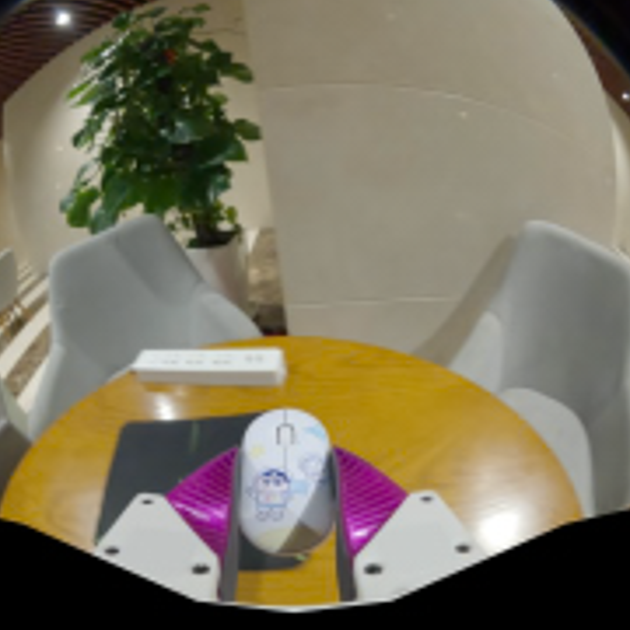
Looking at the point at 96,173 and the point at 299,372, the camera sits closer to the point at 299,372.
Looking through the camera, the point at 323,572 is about 20 cm away.
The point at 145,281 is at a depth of 93 cm.
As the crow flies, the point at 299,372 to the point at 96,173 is 155 cm.
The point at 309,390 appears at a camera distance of 40 cm.
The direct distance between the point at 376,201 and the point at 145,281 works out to 78 cm.
